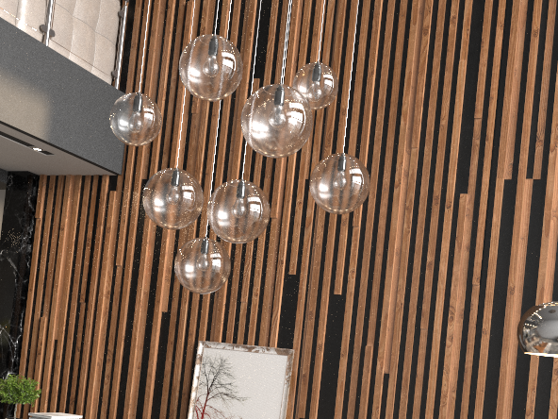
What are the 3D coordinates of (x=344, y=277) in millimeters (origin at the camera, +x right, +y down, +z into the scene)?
(432, 454, 5468)

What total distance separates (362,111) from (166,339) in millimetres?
2092

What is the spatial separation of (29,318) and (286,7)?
9.92 ft

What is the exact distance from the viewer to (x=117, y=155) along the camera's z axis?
20.5 ft

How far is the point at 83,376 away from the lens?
6059mm

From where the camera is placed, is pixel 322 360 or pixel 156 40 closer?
pixel 322 360

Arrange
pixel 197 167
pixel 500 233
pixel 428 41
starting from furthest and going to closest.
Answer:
1. pixel 197 167
2. pixel 428 41
3. pixel 500 233

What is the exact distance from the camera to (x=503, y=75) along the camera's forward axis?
536 cm

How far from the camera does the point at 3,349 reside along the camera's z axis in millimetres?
6255

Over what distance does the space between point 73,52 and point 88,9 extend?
0.36m

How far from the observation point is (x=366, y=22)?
577 cm

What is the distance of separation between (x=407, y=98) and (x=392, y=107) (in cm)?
11

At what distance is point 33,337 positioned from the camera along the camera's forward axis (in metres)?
6.32

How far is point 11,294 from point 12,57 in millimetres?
1979

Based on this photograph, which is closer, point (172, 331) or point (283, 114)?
point (283, 114)

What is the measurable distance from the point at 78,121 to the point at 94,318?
1.46m

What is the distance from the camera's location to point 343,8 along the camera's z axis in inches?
231

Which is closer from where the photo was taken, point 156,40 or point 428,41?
point 428,41

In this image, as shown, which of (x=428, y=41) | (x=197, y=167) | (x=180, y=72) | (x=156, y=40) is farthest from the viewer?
(x=156, y=40)

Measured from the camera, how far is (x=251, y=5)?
614 cm

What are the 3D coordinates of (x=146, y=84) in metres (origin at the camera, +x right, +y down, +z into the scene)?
(-1.00, -0.92, 6.36)

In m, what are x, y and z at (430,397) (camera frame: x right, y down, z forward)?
(0.94, 1.16, 5.05)

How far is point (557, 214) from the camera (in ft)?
16.5
